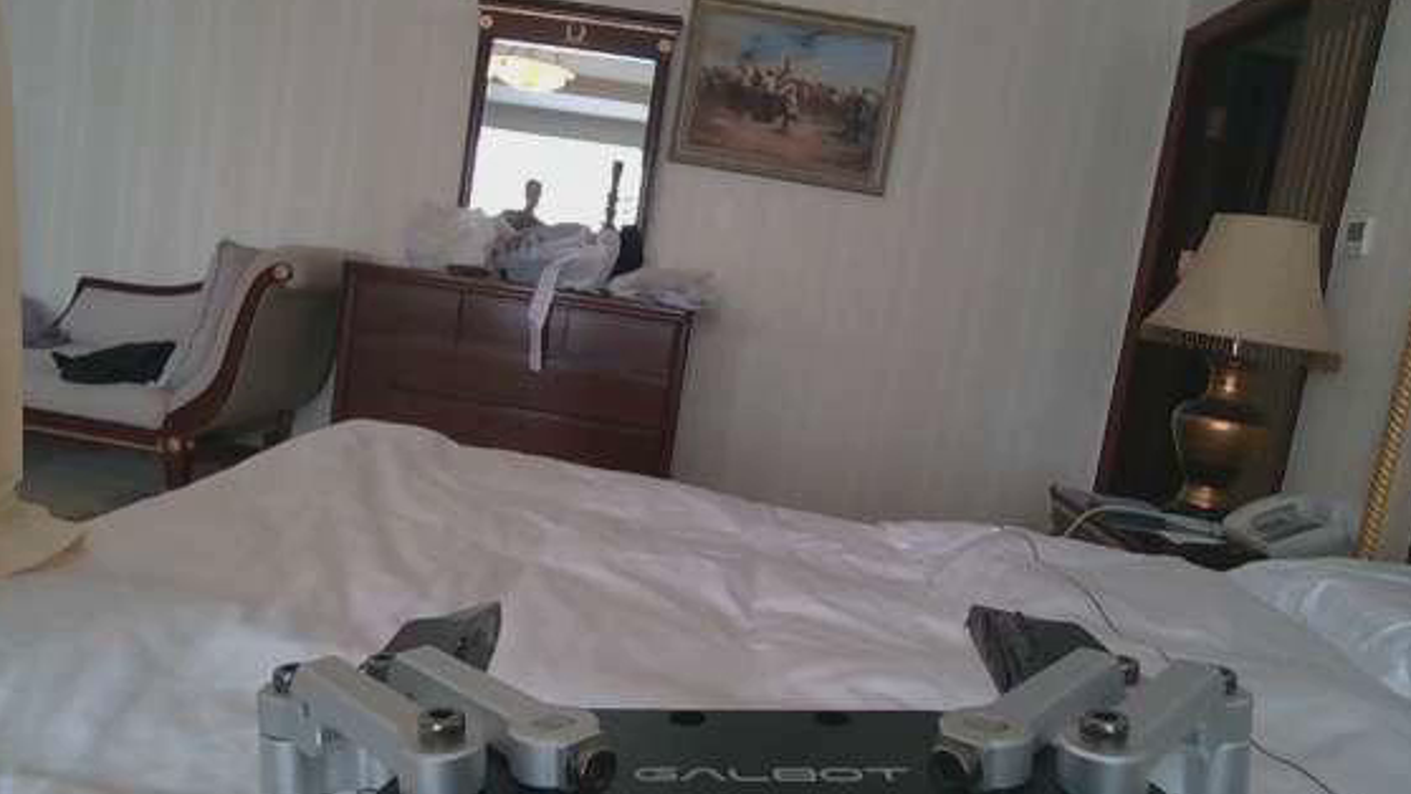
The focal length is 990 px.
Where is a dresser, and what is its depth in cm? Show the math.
Position in the image: (433, 345)
Edges: (339, 341), (679, 393)
Span in pixels = sqrt((679 - 339)^2 + (393 - 341)^2) = 344 px
Actual span ≈ 115.3 cm
Distance from the camera = focal length * actual span / span in pixels = 990 * 115.3 / 344 = 331.8 cm
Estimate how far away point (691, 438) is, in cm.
380.5
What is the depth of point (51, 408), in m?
3.07
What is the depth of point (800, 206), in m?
3.69
